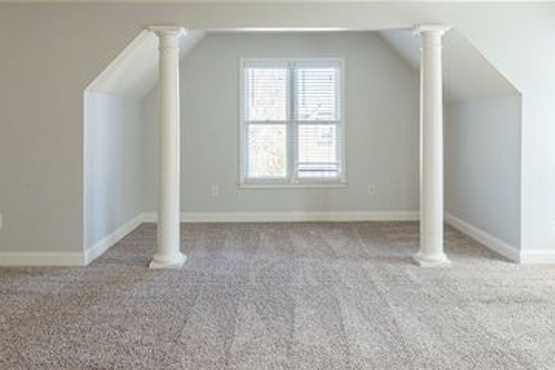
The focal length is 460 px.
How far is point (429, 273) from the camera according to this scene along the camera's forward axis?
12.6 feet

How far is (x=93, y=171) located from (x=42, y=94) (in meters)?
0.80

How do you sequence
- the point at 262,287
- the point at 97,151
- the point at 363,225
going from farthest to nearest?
the point at 363,225 → the point at 97,151 → the point at 262,287

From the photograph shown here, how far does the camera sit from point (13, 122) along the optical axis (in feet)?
12.8

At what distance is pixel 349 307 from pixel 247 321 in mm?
696

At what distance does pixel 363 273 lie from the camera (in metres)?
3.86

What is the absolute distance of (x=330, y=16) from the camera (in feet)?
12.6

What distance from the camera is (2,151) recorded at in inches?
155

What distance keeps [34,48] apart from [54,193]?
1.25m

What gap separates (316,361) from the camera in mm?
2434

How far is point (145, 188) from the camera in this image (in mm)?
6016

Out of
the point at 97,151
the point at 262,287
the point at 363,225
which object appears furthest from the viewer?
the point at 363,225

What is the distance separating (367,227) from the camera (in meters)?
5.62

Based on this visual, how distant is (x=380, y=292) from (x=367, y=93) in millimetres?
3187

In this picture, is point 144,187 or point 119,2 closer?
point 119,2

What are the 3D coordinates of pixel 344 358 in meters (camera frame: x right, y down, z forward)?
(0.35, 0.88, 2.46)

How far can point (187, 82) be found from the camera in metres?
5.85

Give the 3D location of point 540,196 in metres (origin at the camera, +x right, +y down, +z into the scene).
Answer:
(2.27, 0.09, 4.00)

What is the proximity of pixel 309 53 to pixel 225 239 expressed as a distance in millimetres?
2595

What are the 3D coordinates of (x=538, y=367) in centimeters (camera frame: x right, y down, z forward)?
(129, 89, 237)

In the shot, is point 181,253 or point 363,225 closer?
point 181,253

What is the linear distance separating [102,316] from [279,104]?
3.69 meters

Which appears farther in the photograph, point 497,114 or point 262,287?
point 497,114
